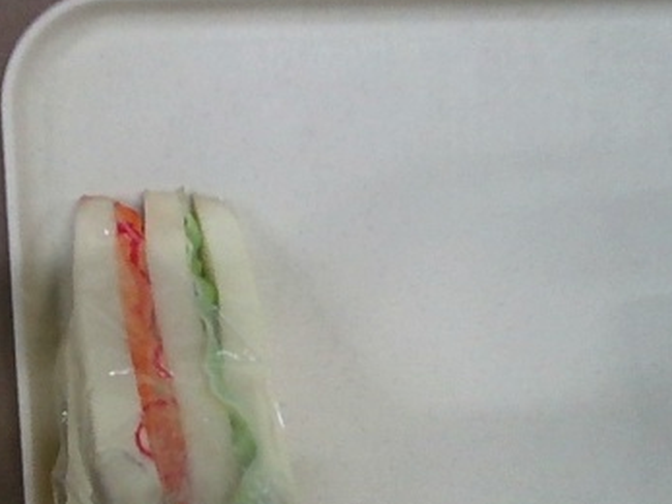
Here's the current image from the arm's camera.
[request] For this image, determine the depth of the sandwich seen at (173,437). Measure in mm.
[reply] The depth is 175 mm.
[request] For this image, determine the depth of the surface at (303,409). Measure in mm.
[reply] The depth is 247 mm.
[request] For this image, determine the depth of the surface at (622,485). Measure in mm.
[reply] The depth is 270 mm.
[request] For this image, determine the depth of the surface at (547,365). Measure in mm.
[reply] The depth is 261 mm.
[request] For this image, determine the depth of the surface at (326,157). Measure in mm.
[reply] The depth is 241 mm.
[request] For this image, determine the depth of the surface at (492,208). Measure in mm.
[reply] The depth is 253 mm.
